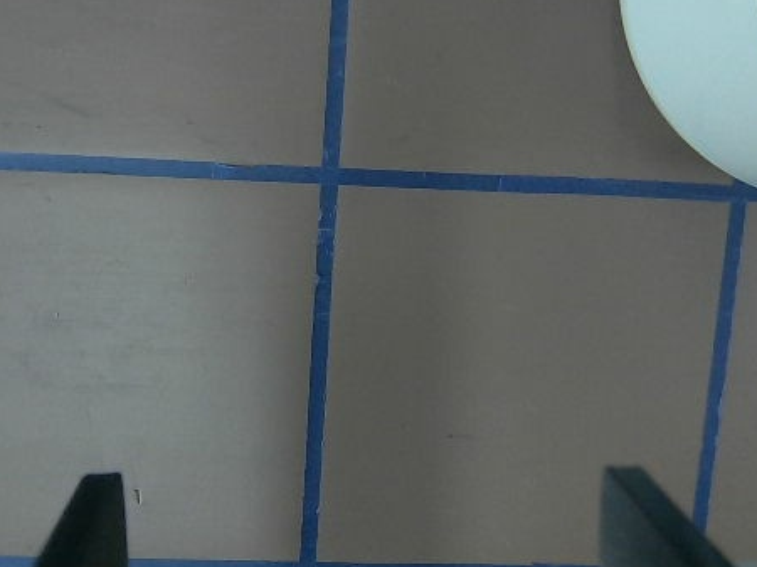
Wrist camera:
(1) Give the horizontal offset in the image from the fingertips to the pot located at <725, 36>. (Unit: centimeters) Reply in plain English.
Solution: 17 centimeters right, roughly.
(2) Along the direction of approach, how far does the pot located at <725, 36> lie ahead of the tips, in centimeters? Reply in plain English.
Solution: I'd say 18 centimeters.
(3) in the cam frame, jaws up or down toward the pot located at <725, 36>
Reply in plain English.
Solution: Looks like up.
